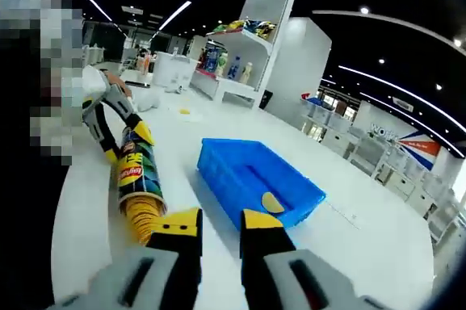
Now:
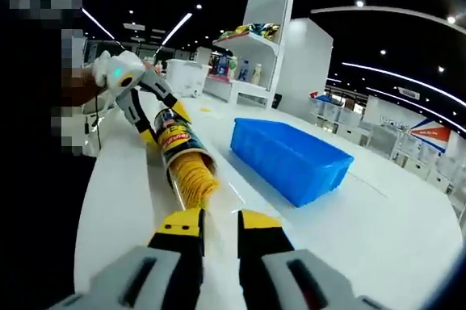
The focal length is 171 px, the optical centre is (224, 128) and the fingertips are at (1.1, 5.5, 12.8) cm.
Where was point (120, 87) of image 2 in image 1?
[82, 108]
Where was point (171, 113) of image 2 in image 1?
[133, 134]
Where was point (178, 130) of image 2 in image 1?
[133, 161]
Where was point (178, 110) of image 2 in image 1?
[139, 131]
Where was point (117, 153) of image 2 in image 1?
[84, 170]
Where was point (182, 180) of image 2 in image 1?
[130, 221]
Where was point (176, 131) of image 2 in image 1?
[131, 163]
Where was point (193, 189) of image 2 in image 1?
[138, 234]
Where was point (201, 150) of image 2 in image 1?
[148, 193]
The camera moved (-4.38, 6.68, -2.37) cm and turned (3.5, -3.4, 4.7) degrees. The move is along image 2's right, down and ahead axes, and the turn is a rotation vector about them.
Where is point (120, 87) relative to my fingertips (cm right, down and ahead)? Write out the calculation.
In image 1: (82, 108)
Lens distortion: too large to triangulate
Depth ≈ 23.3 cm
Right of the camera ≈ -16.7 cm
Down from the camera ≈ -6.5 cm
Offset = (right, down, depth) − fingertips = (-16.7, -6.5, 23.3) − (1.1, 5.5, 12.8) = (-17.8, -12.0, 10.5) cm
Is that point where the fingertips would close? no
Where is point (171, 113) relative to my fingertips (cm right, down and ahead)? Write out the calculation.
In image 1: (133, 134)
Lens distortion: noticeable, but triangulation still works here
Without the rotation = (133, 134) rotated by (-3.5, 3.4, -4.7) degrees = (146, 151)
Shift in y = 151 − 113 = 38 px
Pixels from centre = 151 − 128 = 23 px
Depth = (focal length × move down − pixels from centre × move ahead) / shift = (171 × 6.68 − 23 × (-2.37)) / 38 = (1142.28 − (-54.51)) / 38 = 1196.79 / 38 = 31.5 cm
Right of the camera ≈ -10.2 cm
Down from the camera ≈ -2.8 cm
Offset = (right, down, depth) − fingertips = (-10.2, -2.8, 31.5) − (1.1, 5.5, 12.8) = (-11.3, -8.3, 18.7) cm
Is that point where the fingertips would close? no
